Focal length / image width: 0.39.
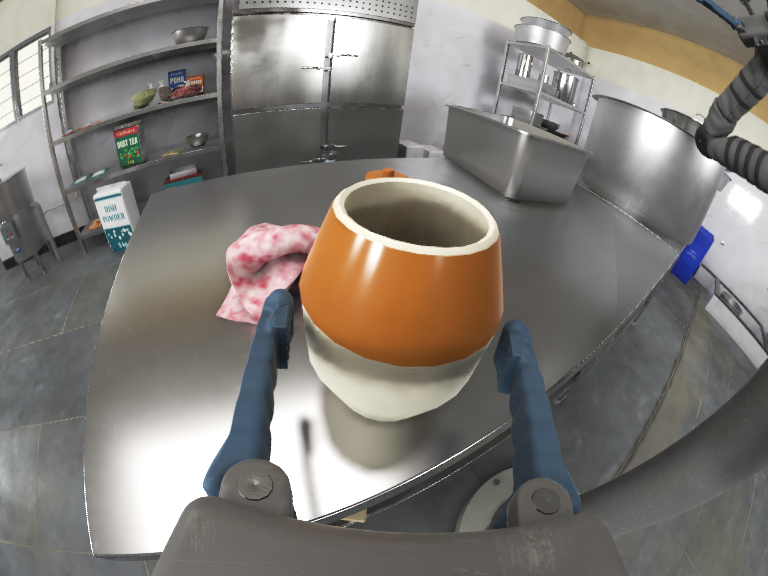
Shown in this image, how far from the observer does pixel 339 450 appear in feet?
0.590

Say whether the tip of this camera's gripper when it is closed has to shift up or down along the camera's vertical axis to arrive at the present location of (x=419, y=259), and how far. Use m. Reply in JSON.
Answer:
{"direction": "up", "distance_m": 0.034}

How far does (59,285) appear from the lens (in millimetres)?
1253

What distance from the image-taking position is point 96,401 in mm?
157

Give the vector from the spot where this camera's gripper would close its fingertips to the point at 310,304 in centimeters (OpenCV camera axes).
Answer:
(-4.3, -1.6, -3.8)

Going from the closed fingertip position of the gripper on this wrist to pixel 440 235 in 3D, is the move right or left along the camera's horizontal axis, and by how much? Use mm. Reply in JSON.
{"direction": "right", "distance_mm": 30}

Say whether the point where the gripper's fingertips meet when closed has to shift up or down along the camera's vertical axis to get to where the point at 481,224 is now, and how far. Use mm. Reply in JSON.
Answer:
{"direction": "up", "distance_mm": 58}

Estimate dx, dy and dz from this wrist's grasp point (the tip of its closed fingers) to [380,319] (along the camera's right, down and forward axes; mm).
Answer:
(-10, -11, -58)

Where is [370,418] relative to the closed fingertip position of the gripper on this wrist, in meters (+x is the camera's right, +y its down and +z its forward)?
(-0.018, 0.070, 0.024)

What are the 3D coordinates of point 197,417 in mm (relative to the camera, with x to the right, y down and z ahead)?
(-140, 97, 178)

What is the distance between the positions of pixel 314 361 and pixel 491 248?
11.4 cm

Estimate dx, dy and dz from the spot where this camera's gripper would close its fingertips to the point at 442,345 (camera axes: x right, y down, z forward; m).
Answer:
(0.016, 0.000, -0.054)

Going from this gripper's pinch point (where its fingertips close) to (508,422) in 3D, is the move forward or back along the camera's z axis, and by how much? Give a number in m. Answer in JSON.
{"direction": "forward", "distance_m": 0.033}

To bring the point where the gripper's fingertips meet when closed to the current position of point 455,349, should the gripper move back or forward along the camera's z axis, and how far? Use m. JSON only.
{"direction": "back", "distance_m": 0.051}

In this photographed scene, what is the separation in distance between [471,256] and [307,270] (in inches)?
3.14

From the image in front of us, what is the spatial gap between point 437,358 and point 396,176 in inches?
19.16

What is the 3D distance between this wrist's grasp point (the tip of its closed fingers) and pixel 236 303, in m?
0.181

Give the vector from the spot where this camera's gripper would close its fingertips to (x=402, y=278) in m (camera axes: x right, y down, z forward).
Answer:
(-0.002, -0.027, -0.064)

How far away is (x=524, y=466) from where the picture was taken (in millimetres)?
82

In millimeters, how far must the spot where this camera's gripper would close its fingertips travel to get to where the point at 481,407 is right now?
108
